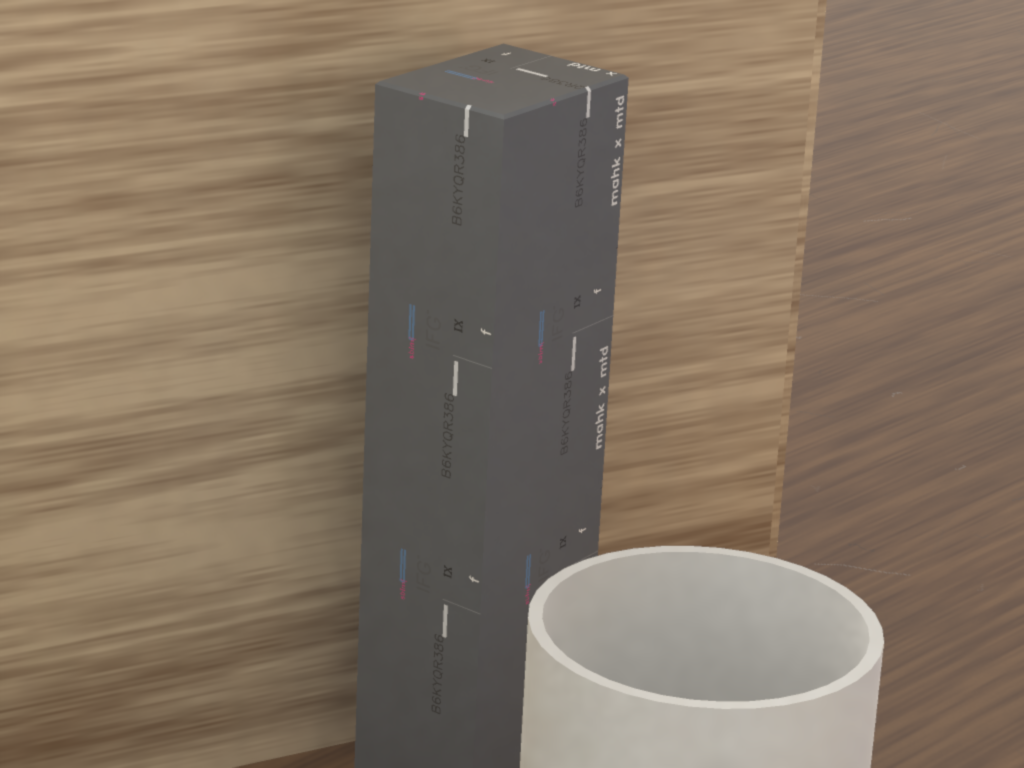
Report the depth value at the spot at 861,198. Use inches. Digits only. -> 47.4
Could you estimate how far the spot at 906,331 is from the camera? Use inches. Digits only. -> 41.8
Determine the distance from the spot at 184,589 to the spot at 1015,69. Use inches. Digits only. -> 30.6
